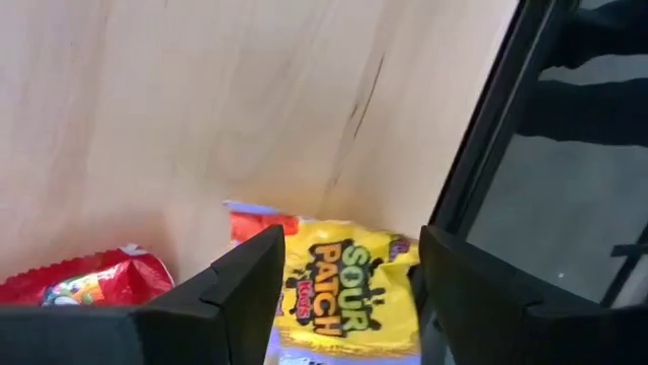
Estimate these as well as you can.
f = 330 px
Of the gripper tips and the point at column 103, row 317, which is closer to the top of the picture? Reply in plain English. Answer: The gripper tips are nearer the top of the picture than the point at column 103, row 317.
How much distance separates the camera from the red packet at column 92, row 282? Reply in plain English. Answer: Maybe 122 mm.
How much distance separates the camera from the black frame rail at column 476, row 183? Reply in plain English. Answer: Maybe 156 mm.
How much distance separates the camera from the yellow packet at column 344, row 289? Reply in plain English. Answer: Maybe 139 mm.
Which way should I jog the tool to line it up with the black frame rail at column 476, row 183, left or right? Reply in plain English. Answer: Right for the black frame rail at column 476, row 183.
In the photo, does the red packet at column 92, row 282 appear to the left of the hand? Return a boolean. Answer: true
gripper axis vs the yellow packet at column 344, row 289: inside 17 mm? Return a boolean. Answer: false
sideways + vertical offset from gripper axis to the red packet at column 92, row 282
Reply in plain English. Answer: It's 98 mm left and 20 mm down.
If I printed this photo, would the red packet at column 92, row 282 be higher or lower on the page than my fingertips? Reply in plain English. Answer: In the photo, the red packet at column 92, row 282 appears lower than the fingertips.
